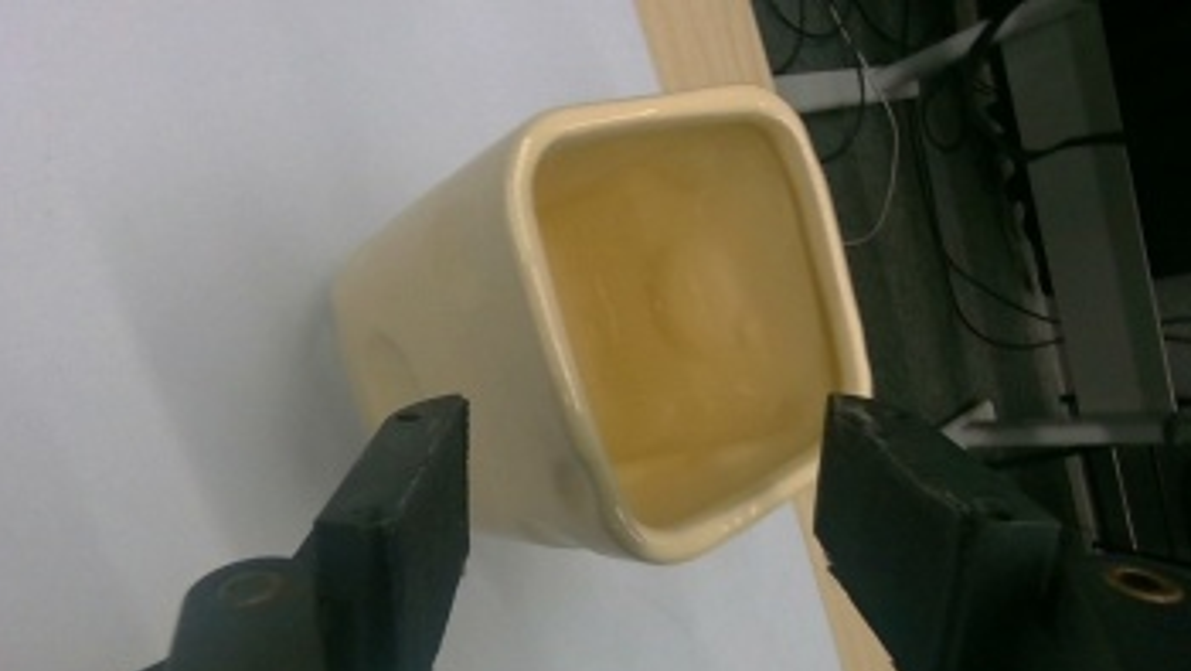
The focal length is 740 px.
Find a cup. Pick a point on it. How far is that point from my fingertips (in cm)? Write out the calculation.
Where the fingertips would meet: pixel (635, 451), depth ≈ 11.2 cm
Cup: pixel (607, 284), depth ≈ 21.2 cm
Ahead = object depth - fingertip depth = 21.2 - 11.2 = 10.0 cm
Right of the fingertips ≈ 0.0 cm
Down from the fingertips ≈ -4.2 cm
Distance = √(ahead² + right² + down²) = √(10.0² + 0.0² + (-4.2)²) = 10.8 cm
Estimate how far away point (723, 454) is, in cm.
18.1
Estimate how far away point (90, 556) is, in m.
0.173
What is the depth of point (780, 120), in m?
0.153
